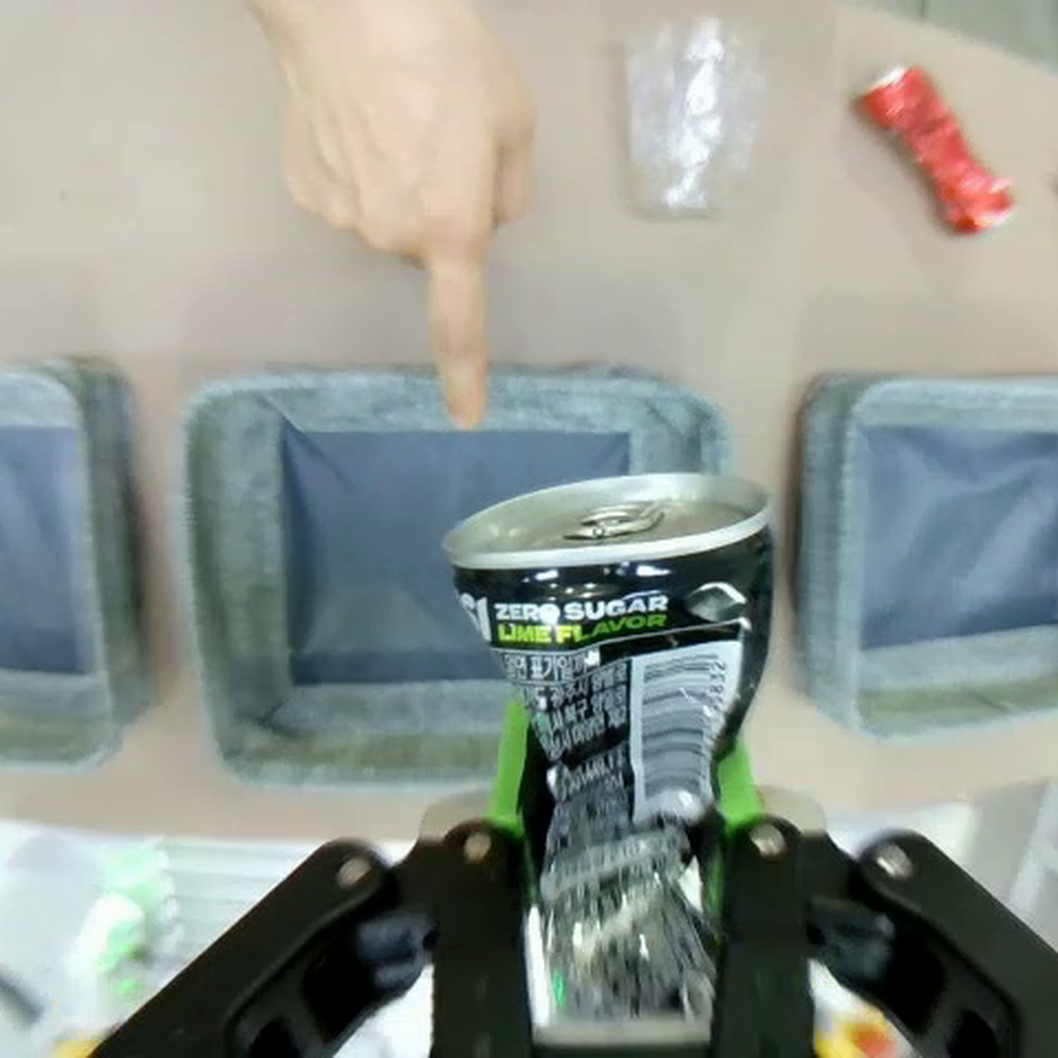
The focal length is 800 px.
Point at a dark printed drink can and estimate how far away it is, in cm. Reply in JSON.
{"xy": [616, 594], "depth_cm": 10.1}
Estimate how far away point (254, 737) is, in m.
0.444
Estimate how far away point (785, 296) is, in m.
0.481
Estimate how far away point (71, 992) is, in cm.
51.7
